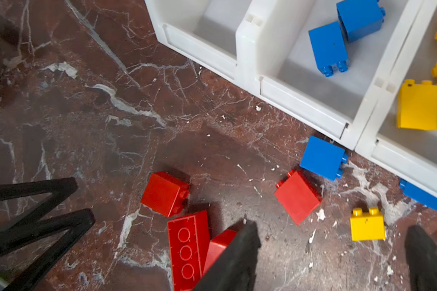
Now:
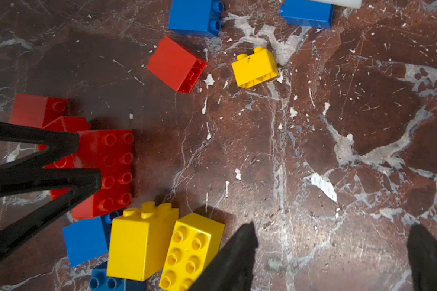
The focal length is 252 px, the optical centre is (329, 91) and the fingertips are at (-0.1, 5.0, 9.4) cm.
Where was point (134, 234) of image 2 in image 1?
out of view
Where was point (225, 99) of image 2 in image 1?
[332, 236]
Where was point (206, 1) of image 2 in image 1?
[338, 154]
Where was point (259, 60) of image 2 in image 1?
[376, 225]
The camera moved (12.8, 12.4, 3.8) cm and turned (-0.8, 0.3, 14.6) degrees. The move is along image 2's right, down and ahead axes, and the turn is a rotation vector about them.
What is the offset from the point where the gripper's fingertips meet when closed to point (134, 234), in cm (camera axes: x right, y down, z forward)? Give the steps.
Same point in image 1: out of view, so can't triangulate
Depth ~ 18.9 cm
Right of the camera ~ -14.6 cm
Down from the camera ~ 10.0 cm
From the fingertips = (right, down, depth) - fingertips = (-14.6, 10.0, 18.9) - (-0.1, 5.0, 9.4) = (-14.5, 5.0, 9.5) cm
Between the fingers? no
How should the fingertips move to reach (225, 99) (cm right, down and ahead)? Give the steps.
Same point in image 1: (332, 236)
Lens distortion: small
With the camera's turn undone = (332, 236) rotated by (0.8, -0.3, -14.6) degrees = (366, 226)
Parallax in x = 366 - 225 = 141 px
Pixels from centre = 366 - 329 = 37 px
Depth = (focal length * move right - pixels from centre * move ahead) / parallax = (252 * 12.8 - 37 * 3.8) / 141 = (3225.6 - 140.6) / 141 = 3085 / 141 = 21.9 cm
Right of the camera = (x - centre x) * depth / focal length = (225 - 329) * 21.9 / 252 = -9.0 cm
Down from the camera = (y - centre y) * depth / focal length = (99 - 91) * 21.9 / 252 = 0.7 cm
From the fingertips = (right, down, depth) - fingertips = (-9.0, 0.7, 21.9) - (-0.1, 5.0, 9.4) = (-8.9, -4.3, 12.5) cm
Between the fingers? no
